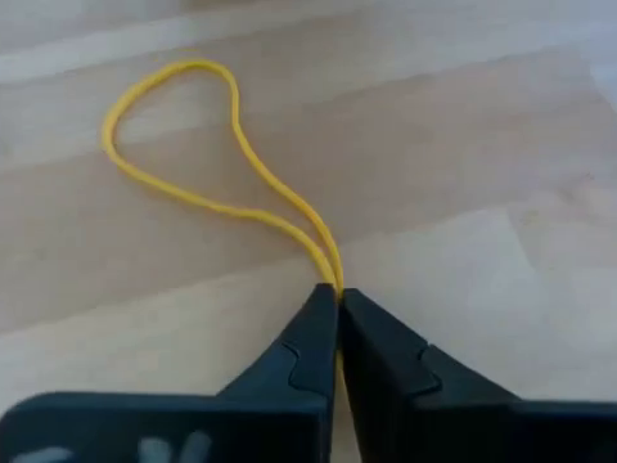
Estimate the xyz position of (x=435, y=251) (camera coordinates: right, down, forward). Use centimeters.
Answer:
(3.1, 0.5, 10.5)

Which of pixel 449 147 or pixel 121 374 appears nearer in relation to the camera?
pixel 121 374

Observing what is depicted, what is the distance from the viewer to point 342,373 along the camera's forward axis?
0.095 m

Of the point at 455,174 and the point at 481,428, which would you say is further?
the point at 455,174

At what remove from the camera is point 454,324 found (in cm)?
10.0

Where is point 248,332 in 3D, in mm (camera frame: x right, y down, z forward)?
(-14, 24, 97)

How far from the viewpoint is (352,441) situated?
0.091 meters

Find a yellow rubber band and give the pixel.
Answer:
(207,153)

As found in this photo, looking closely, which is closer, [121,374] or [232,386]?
[232,386]

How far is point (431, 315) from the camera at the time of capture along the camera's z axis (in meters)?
0.101

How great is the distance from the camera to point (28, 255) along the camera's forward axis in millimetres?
98

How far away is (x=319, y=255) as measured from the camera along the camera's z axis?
10.3 centimetres

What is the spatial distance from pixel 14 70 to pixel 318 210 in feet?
0.312

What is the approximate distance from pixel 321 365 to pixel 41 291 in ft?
0.241

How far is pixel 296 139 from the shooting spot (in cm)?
11.2

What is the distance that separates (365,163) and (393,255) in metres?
0.025

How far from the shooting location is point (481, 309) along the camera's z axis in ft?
0.333

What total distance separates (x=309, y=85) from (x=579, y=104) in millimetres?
75
